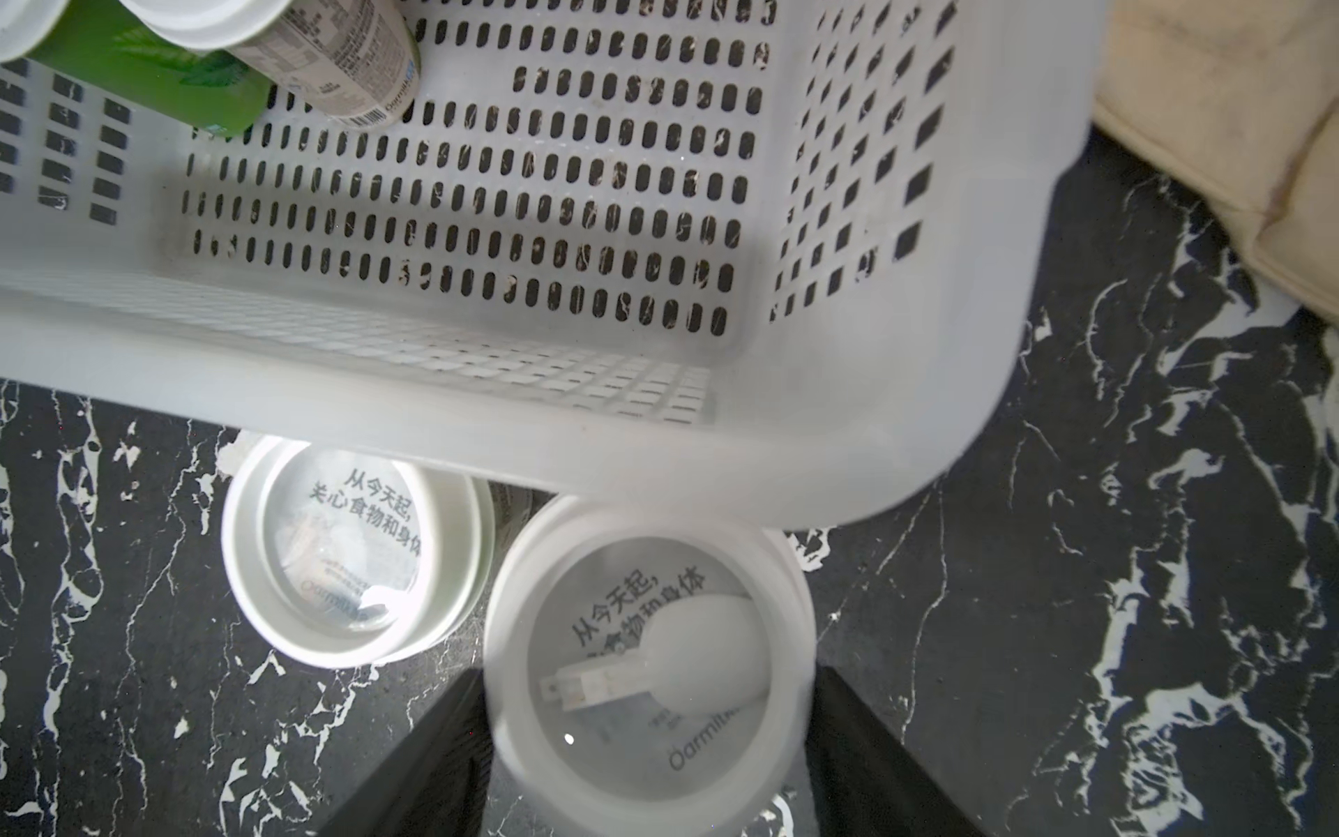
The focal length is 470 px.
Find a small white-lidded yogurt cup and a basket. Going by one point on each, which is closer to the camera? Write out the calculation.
Small white-lidded yogurt cup: pixel (356, 538), depth: about 13.3 cm
Basket: pixel (667, 268), depth: about 18.3 cm
Depths: 13.3 < 18.3
Answer: small white-lidded yogurt cup
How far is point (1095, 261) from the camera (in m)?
0.17
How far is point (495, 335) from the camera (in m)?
0.19
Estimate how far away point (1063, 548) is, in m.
0.17
